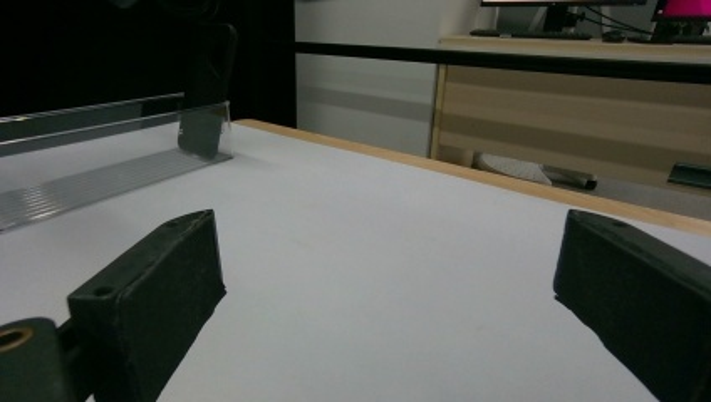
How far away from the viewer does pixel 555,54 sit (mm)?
I'd say 1165 millimetres.
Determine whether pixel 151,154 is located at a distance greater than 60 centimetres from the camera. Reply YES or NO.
NO
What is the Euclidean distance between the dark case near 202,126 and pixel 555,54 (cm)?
Best guess: 117.1 centimetres.
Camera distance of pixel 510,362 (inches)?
About 7.7 inches.
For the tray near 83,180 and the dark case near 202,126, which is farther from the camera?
Farther: the dark case
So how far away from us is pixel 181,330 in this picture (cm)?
7.5 centimetres, roughly.
